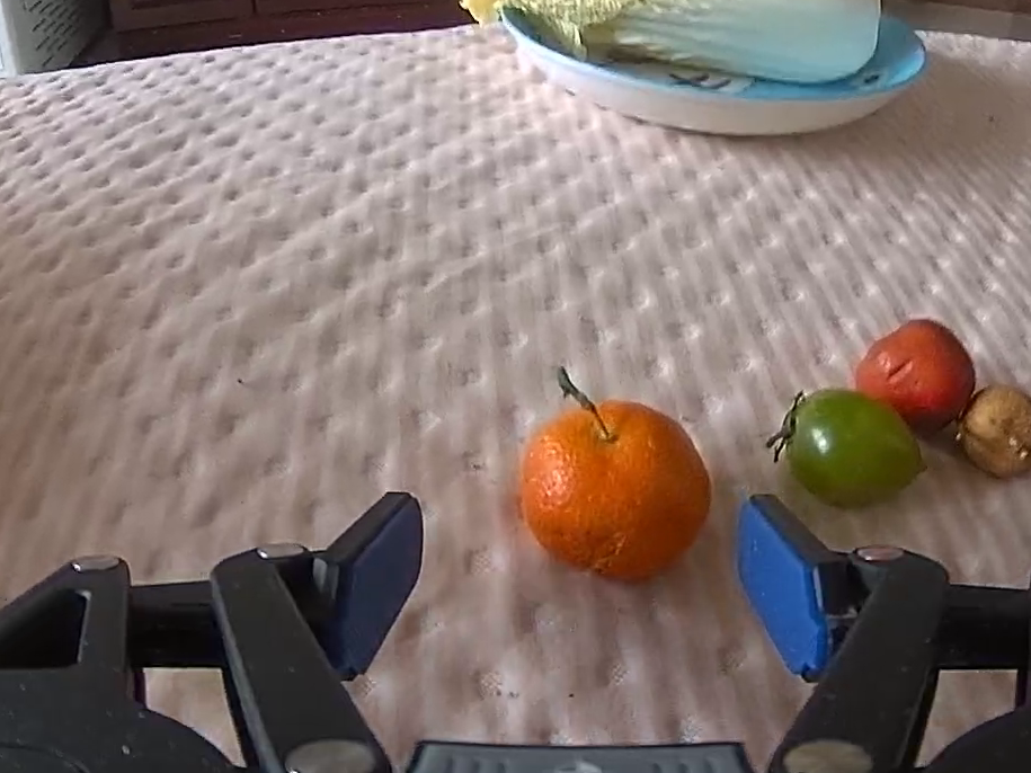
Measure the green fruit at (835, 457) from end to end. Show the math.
Physical span ≈ 2.8 cm
Opposite edges: (805, 488), (888, 405)
Apparent span = √((888 - 805)² + (488 - 405)²) = 117 px
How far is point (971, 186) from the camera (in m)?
0.326
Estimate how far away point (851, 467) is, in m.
0.184
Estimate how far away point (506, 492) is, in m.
0.195
